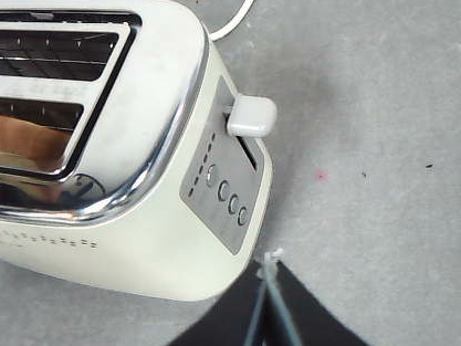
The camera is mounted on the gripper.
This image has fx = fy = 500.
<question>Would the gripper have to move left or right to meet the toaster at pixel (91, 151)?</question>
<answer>Confirmed: left.</answer>
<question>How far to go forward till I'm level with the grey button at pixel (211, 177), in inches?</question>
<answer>Estimated 6 in.</answer>
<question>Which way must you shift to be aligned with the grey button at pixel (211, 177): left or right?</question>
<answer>left</answer>
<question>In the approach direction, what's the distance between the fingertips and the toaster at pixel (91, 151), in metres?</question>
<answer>0.13 m ahead.</answer>
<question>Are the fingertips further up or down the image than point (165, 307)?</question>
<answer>The fingertips are further up in the image.</answer>
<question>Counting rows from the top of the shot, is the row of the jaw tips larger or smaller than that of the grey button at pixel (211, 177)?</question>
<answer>The row number is larger for the jaw tips.</answer>
